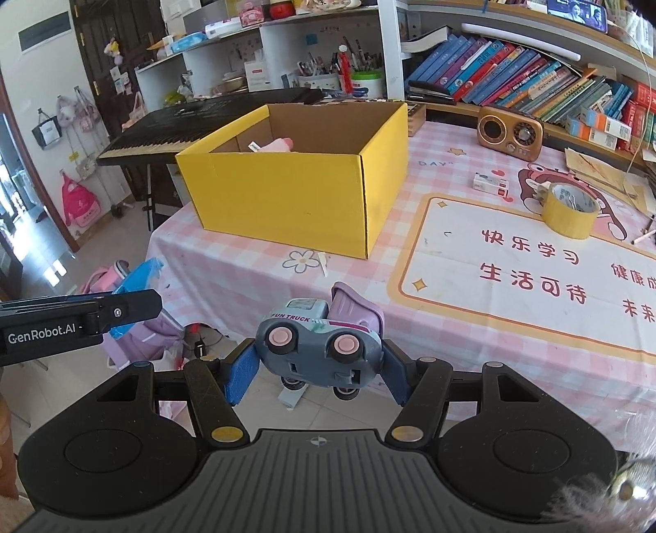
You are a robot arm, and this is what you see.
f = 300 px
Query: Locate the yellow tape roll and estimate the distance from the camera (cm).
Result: <570, 210>, 27.9 cm
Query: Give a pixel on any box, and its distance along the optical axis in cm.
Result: <286, 197>, 30.2 cm
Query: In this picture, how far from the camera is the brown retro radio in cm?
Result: That's 45.0 cm.
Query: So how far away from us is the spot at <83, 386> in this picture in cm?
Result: About 105.6 cm.
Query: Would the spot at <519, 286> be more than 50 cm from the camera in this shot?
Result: nope
